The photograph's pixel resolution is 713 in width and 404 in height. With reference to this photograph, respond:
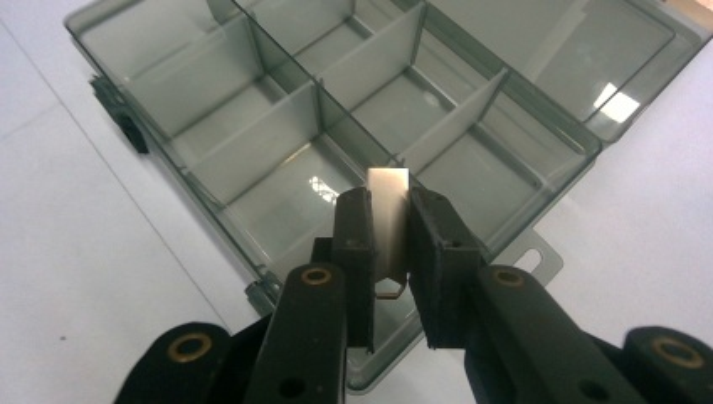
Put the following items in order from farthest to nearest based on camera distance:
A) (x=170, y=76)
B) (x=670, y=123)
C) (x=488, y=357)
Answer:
1. (x=670, y=123)
2. (x=170, y=76)
3. (x=488, y=357)

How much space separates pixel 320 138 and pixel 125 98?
85 millimetres

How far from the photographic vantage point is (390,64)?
0.185 meters

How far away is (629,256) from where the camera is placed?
167 millimetres

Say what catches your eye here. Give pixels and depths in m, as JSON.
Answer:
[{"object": "divider plate", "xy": [387, 212], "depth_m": 0.099}]

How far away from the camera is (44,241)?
0.167 metres

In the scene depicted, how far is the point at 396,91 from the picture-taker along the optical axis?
19.4 centimetres

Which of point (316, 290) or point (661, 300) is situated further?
point (661, 300)

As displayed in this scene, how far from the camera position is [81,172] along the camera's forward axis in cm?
17.8

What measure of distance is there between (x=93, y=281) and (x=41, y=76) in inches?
4.80

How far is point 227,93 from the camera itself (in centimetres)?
18.8

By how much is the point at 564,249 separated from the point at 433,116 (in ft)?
0.294

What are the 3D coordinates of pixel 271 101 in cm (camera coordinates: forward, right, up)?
(19.1, -4.4, 5.3)

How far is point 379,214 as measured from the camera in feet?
0.325

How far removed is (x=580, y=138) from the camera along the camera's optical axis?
0.147 metres

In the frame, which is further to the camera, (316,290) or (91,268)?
(91,268)

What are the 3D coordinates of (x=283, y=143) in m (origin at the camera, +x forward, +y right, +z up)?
(0.167, -0.033, 0.027)

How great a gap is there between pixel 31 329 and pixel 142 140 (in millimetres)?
93
